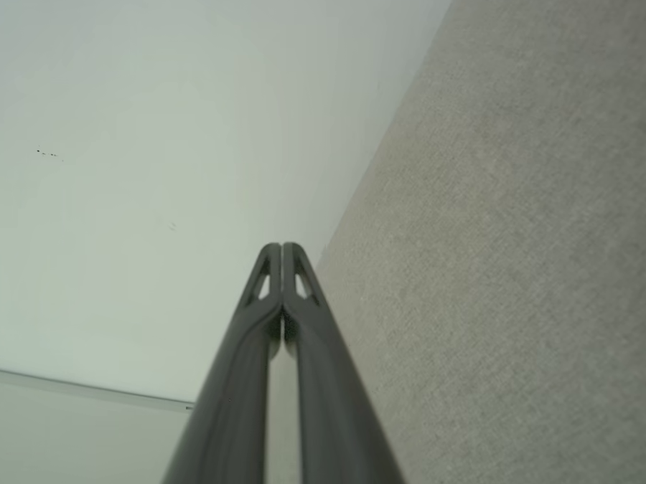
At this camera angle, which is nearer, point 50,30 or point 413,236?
point 413,236

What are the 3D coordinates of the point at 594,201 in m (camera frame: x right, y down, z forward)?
(0.118, -0.018, 0.165)

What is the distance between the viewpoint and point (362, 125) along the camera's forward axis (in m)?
0.610

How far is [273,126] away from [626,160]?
507 millimetres

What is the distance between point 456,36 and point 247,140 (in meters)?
0.378

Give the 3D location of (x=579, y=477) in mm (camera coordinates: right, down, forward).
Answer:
(100, 92, 146)

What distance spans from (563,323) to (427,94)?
233 mm

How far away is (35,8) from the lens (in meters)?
0.422

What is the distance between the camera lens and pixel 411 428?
0.760ft

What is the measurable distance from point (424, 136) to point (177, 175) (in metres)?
0.460

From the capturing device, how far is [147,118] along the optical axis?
0.545 m

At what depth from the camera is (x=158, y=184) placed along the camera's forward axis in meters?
0.607

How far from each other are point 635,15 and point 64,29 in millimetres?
619

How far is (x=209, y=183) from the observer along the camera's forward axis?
625 millimetres

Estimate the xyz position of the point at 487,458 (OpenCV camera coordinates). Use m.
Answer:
(0.080, 0.106, 0.182)

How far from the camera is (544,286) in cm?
17.6

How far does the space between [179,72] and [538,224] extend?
0.536 m

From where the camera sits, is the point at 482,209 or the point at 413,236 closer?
the point at 482,209

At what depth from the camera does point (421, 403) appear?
0.228 metres

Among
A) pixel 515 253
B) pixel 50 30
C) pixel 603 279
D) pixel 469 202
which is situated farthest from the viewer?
pixel 50 30

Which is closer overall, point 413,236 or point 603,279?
point 603,279

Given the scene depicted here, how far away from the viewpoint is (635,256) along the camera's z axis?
0.480ft

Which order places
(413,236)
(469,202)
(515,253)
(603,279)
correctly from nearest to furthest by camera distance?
(603,279) → (515,253) → (469,202) → (413,236)
